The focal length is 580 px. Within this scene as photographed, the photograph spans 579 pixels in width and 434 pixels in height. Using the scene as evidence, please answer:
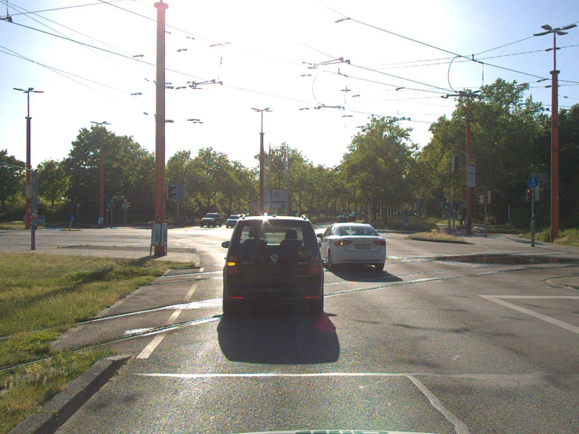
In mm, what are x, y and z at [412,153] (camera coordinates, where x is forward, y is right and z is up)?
(78474, 16680, 8186)

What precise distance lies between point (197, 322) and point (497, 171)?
66925 mm

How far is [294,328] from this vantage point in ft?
28.4

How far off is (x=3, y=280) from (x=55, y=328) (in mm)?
6138

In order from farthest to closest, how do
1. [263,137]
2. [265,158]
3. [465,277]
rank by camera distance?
[265,158]
[263,137]
[465,277]

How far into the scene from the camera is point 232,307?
9362 mm

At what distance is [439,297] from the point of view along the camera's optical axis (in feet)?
41.2

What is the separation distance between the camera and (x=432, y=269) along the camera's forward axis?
19.7 metres

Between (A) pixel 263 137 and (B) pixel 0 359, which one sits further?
(A) pixel 263 137

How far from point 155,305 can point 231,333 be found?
339 centimetres

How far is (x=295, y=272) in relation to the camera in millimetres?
9094

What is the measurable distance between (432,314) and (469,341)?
2.37 m

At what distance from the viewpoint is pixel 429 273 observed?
18.2m

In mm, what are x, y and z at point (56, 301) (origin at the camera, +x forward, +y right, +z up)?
(10590, -4150, -1437)

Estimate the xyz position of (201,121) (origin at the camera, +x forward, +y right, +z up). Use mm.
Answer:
(24543, -3659, 3791)

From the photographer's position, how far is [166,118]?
2475cm

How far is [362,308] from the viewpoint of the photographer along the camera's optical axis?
35.9ft

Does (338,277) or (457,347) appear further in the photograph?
(338,277)

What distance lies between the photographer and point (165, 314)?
9950mm

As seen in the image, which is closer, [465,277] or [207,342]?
[207,342]

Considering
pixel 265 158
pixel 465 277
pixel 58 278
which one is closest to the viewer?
pixel 58 278

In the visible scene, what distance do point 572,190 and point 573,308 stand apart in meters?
49.8

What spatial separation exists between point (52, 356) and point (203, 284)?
315 inches
